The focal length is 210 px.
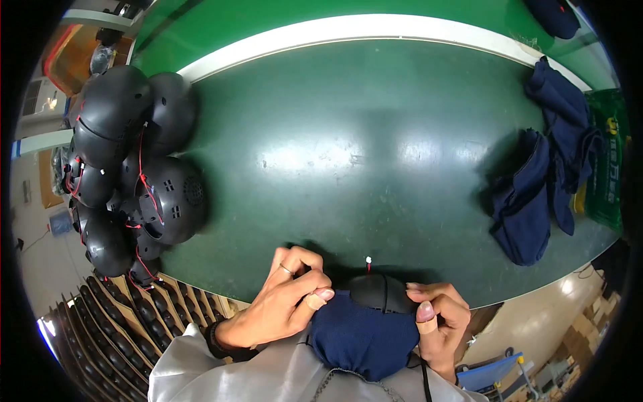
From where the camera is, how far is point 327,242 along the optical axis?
0.26 metres

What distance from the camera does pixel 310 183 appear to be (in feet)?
0.81

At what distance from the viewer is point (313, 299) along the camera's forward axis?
0.693ft

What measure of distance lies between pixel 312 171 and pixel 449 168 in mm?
165

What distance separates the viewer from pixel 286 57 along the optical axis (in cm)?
21.5

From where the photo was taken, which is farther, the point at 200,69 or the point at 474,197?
the point at 200,69

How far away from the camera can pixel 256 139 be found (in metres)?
0.24

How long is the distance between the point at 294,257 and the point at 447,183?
0.20 meters

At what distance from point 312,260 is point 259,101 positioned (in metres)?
0.21

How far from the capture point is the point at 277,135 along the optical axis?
241mm

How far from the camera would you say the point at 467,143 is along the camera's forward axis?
0.20 metres

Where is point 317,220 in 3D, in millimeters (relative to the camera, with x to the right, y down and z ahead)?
(-8, 34, 254)

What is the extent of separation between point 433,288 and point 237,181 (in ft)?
0.93

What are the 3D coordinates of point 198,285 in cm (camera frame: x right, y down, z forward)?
(-26.8, 19.6, 34.7)

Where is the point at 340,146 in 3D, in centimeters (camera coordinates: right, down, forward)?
(1.9, -5.3, 23.1)

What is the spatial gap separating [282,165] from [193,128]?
0.527 feet

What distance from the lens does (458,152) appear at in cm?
20.2

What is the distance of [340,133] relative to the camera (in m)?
0.23

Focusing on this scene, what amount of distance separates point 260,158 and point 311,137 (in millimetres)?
71

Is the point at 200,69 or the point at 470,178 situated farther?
the point at 200,69
